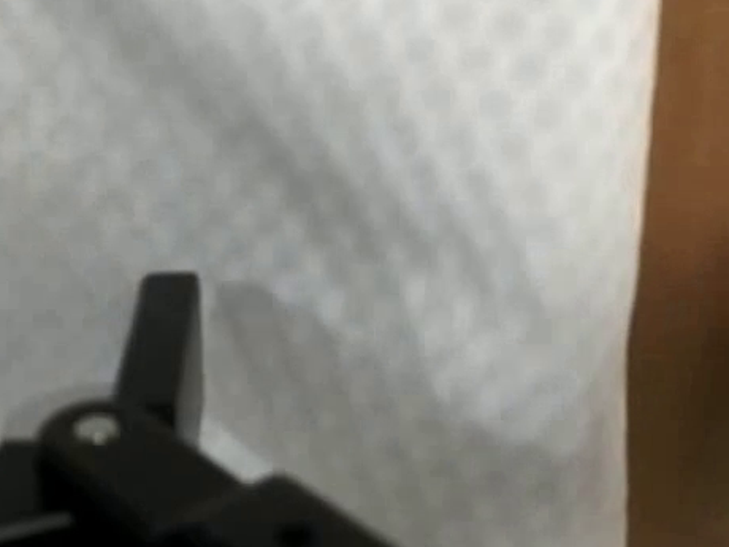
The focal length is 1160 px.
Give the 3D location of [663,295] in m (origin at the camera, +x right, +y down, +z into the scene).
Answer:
(0.049, 0.003, 0.195)

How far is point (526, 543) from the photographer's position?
0.172 m

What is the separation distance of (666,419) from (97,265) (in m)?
0.100

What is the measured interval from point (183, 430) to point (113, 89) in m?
0.051

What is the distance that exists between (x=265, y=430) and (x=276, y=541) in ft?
0.256

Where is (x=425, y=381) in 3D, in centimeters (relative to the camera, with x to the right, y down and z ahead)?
(0.8, 1.5, 16.3)

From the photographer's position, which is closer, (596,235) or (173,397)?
(173,397)

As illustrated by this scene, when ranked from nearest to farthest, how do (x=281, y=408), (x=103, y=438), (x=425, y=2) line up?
(x=103, y=438), (x=425, y=2), (x=281, y=408)

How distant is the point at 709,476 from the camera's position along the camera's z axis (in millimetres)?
203

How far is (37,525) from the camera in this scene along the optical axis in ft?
0.365

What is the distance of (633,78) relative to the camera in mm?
150

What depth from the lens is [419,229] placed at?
0.154 m

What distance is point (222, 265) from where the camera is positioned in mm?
162

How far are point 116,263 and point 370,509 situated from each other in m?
0.051

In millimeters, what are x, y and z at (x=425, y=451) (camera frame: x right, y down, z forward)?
(8, 25, 167)

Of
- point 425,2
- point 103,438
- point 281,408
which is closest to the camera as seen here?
point 103,438

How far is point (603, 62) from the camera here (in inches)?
5.76

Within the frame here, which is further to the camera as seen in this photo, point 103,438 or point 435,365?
point 435,365

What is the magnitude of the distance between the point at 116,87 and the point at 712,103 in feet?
0.300

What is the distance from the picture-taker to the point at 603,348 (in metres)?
0.162

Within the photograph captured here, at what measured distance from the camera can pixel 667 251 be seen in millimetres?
193

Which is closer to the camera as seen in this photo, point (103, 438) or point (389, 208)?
point (103, 438)

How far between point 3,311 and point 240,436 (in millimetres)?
40
